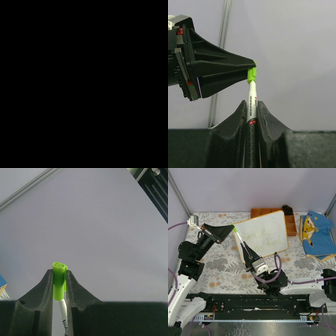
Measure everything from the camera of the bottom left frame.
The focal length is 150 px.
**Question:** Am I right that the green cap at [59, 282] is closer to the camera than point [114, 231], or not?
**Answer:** Yes.

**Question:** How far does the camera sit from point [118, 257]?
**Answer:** 33 in.

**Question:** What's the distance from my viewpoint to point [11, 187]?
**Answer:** 31 in.

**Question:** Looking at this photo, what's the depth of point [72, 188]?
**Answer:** 34 in.

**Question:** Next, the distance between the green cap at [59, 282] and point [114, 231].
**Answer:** 29 in.

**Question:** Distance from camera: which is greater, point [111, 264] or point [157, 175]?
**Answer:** Point [157, 175].

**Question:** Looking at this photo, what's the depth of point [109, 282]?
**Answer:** 33 in.

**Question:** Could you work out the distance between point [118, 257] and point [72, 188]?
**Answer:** 18 in.

